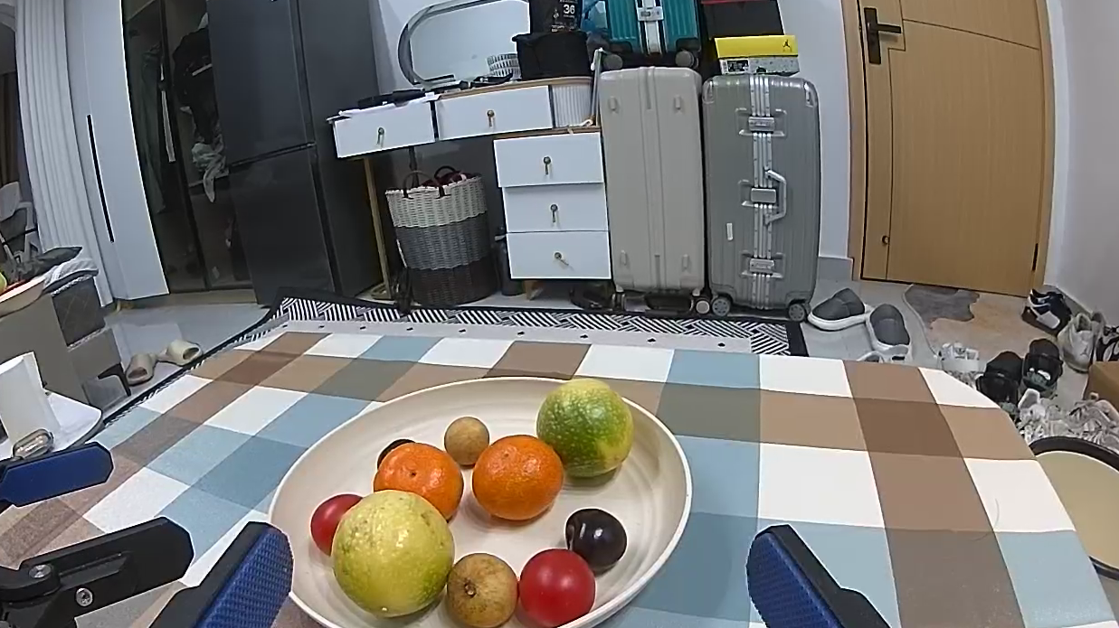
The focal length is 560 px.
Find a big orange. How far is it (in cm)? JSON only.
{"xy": [516, 473], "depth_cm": 25.8}
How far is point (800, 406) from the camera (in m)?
0.337
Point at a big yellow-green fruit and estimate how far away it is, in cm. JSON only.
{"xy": [391, 542], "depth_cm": 20.2}
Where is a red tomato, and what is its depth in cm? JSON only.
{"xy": [556, 583], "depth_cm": 20.1}
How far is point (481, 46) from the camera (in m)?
1.984
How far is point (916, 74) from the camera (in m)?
1.548
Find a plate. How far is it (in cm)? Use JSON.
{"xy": [647, 493], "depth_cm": 27.3}
